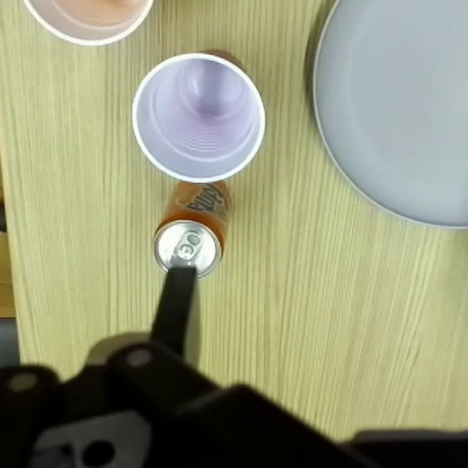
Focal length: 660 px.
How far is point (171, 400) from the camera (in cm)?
10.4
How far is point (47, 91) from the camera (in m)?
0.58
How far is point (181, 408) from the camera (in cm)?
9.8
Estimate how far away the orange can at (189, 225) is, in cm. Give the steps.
Actual size ≈ 5.2 cm
Endpoints: (161, 220), (225, 232)
Apparent size = √((225 - 161)² + (232 - 220)²) = 65 px
Depth = focal length · actual size / apparent size = 660 · 5.2 / 65 = 52.8 cm
